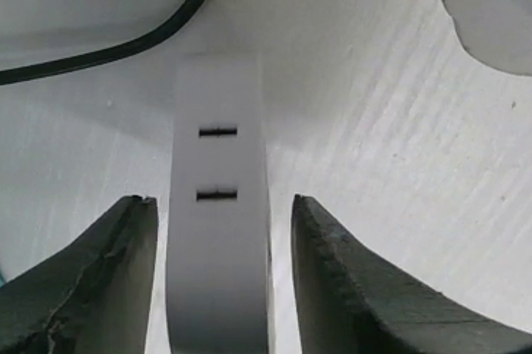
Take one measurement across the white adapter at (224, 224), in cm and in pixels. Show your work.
True span ≈ 1.9 cm
Edges: (168, 226), (268, 224)
Span in pixels = sqrt((268 - 168)^2 + (226 - 224)^2) = 100 px
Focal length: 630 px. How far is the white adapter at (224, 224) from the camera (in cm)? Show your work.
Distance from the camera = focal length * true span / span in pixels = 630 * 1.9 / 100 = 12.0 cm
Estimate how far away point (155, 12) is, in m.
0.152
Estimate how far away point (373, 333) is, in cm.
7.0
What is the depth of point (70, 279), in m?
0.092
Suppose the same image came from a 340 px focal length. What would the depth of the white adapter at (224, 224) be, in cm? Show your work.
Distance from the camera = focal length * true span / span in pixels = 340 * 1.9 / 100 = 6.5 cm
